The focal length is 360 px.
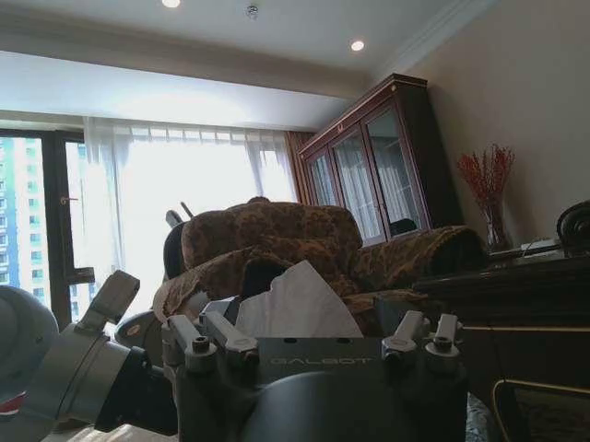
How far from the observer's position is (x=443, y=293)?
0.710 metres

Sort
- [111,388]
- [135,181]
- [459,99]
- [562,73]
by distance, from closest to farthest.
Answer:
[111,388]
[562,73]
[459,99]
[135,181]

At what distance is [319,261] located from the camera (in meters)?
1.681

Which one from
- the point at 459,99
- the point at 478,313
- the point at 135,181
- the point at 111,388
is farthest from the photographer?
the point at 135,181

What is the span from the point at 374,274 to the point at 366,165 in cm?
178.8

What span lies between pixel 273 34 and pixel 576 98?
2.210 m

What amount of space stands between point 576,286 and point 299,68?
3372mm

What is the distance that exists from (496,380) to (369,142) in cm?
284.6

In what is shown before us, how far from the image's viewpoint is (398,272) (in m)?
1.534

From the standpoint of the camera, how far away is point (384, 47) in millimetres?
3365

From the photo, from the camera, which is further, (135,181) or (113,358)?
(135,181)

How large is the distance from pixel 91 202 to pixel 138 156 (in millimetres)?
623

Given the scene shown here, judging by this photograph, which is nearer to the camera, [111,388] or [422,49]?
[111,388]

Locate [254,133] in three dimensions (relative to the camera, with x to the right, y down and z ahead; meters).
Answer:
(-0.414, -1.047, 4.163)

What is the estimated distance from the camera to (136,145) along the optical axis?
11.574ft

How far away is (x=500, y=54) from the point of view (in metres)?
2.639

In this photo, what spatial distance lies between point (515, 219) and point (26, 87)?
383.9cm

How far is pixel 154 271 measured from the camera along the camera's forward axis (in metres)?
3.331

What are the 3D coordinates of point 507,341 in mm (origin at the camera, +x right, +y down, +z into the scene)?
(382, 207, 632)

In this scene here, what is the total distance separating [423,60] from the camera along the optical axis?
3210 mm

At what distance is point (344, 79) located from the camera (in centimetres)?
372.5

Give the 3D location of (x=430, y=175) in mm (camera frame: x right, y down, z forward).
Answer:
(1120, -391, 2904)

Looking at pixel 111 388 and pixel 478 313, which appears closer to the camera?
pixel 111 388
